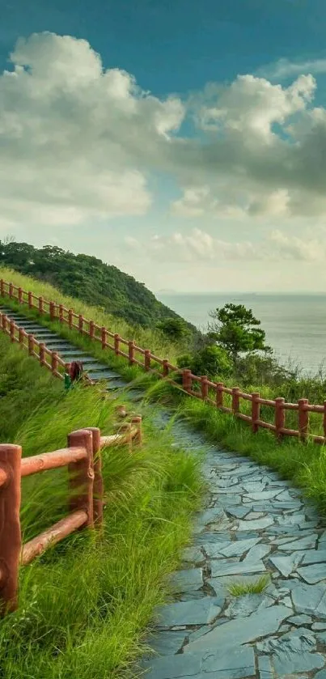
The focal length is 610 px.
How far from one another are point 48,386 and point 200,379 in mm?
3205

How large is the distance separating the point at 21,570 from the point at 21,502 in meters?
0.62

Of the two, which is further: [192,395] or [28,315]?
[28,315]

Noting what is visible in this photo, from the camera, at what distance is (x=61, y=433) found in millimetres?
5473

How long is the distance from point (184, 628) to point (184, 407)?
27.5 ft

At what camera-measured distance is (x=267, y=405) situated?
1105 cm

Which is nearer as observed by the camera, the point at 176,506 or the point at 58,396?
the point at 176,506

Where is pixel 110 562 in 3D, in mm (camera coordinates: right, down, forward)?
(-371, 1571, 4273)

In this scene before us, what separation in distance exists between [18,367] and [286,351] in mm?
45276

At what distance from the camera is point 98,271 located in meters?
50.8

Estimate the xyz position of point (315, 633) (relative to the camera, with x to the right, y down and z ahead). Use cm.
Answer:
(93, 178, 367)

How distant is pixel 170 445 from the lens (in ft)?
23.5

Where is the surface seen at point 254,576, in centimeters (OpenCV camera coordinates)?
(69, 179, 456)

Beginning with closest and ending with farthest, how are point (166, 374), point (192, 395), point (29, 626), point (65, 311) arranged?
1. point (29, 626)
2. point (192, 395)
3. point (166, 374)
4. point (65, 311)

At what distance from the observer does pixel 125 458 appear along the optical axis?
551 centimetres

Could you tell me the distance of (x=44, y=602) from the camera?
3.57 metres

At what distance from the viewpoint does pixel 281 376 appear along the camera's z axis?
16781mm

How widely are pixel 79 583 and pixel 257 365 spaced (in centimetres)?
1502

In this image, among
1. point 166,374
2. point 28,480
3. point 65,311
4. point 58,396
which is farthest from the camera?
point 65,311

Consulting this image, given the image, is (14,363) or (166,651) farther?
(14,363)

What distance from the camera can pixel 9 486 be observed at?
3352 mm

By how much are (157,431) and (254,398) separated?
3348 mm

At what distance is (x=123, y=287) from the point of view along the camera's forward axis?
51.9 m
